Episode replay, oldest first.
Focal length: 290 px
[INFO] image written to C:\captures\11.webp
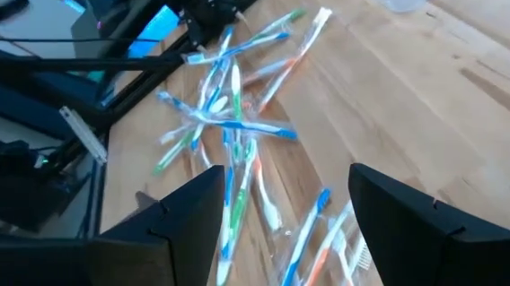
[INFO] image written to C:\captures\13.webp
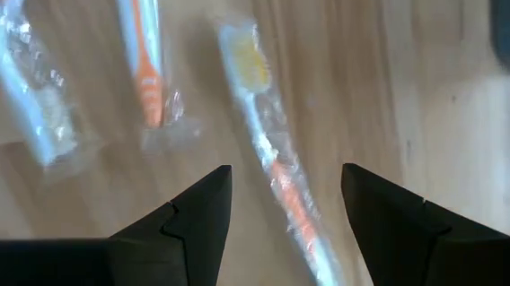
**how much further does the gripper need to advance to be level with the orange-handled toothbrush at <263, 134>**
Still 36 mm.

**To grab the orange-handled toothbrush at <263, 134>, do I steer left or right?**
Left.

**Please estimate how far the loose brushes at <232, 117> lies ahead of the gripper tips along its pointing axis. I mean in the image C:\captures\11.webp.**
The loose brushes at <232, 117>: 312 mm.

